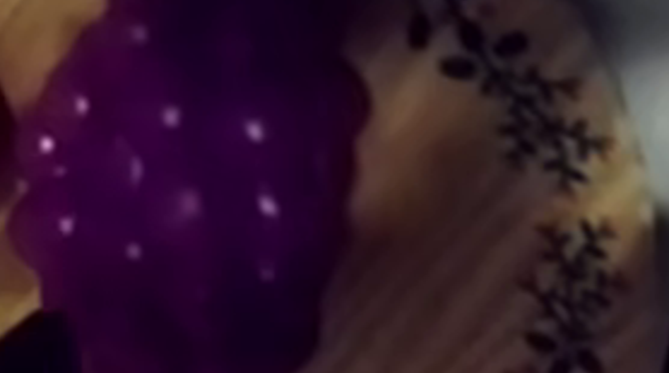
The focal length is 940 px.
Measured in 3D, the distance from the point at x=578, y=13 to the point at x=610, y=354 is 78 millimeters.
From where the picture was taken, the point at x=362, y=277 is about 218 millimeters away.
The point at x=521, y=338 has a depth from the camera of 210 millimeters.
